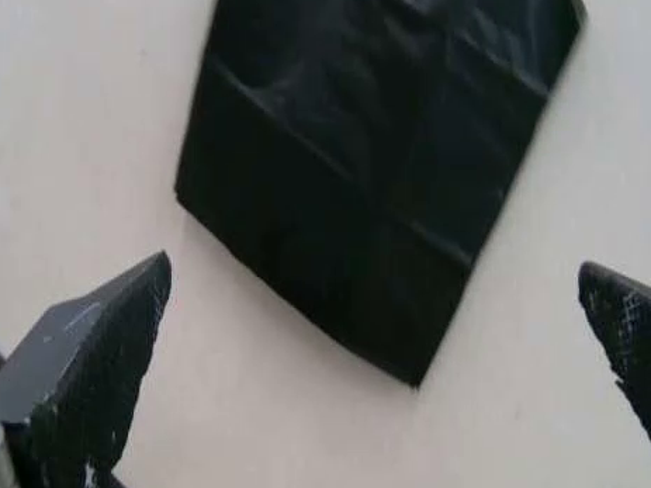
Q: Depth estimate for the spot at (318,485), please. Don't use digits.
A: Fifty-two centimetres
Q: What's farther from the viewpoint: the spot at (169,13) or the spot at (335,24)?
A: The spot at (169,13)
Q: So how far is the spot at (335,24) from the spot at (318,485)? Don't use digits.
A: Thirty-seven centimetres
